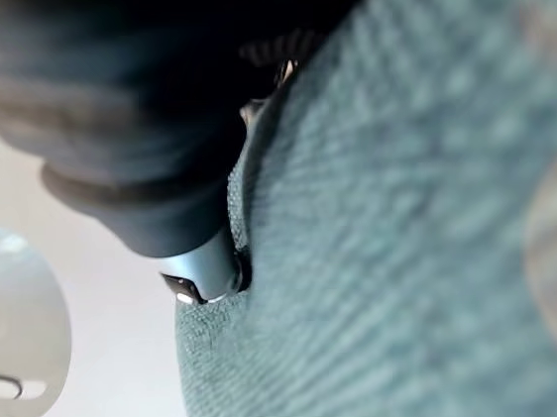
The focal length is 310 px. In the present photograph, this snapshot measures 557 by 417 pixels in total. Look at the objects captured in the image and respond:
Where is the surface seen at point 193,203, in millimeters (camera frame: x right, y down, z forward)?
(-18, -1, 64)

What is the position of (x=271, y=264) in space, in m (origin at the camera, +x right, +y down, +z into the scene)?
(-0.002, 0.012, 0.068)

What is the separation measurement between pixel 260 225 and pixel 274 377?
32 mm

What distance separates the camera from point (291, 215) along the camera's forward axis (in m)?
0.06

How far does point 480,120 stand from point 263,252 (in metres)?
0.05

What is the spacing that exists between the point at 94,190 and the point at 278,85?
0.04 meters

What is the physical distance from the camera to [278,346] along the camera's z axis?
6.2 cm

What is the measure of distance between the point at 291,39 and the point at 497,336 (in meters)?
0.05

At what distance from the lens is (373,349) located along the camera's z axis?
0.04 m

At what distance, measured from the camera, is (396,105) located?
4.5 cm

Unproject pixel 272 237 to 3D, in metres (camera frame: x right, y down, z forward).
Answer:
(-0.001, 0.006, 0.067)

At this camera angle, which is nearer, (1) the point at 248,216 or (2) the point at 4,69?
(2) the point at 4,69

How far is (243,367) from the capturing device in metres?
0.07

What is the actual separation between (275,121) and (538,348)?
0.173 ft

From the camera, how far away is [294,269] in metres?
0.06

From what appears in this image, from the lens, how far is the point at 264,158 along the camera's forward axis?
0.224ft

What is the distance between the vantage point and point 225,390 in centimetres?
7.5

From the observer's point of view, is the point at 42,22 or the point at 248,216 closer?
the point at 42,22

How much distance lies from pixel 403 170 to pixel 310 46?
0.03 metres

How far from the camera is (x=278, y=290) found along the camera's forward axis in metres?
0.06
